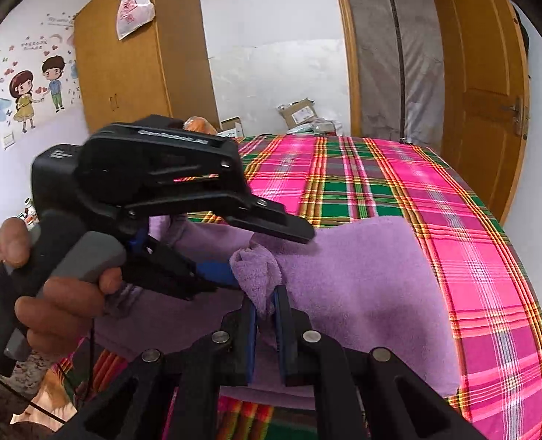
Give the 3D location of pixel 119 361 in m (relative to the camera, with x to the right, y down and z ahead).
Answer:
(-0.129, 0.119, 0.132)

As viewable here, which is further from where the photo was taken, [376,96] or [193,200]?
[376,96]

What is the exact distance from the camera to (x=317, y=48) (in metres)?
1.129

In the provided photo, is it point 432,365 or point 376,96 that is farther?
point 376,96

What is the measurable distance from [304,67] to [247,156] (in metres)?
1.134

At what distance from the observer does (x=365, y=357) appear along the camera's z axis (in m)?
0.064

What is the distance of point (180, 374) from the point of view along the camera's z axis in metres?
0.058

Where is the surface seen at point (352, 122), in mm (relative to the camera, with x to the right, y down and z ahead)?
(551, -666, 1355)

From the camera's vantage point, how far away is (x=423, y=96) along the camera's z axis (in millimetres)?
1291

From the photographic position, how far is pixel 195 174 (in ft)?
0.321

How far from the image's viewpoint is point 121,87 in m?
0.950

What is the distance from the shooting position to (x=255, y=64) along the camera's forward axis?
1284mm

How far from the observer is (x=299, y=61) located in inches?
47.70

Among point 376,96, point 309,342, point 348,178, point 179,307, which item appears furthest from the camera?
point 376,96

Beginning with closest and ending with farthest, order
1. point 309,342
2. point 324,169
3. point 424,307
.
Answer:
point 309,342 → point 424,307 → point 324,169

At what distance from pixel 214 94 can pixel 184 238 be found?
62.09 inches

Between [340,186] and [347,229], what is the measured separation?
0.196 metres

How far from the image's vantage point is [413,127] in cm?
146.5

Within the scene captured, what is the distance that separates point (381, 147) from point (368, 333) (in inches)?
21.77

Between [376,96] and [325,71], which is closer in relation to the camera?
[325,71]

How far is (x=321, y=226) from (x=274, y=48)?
1483 mm

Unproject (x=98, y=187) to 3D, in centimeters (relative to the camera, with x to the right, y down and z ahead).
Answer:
(-8.7, -1.8, 8.9)

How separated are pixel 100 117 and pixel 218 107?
0.876m
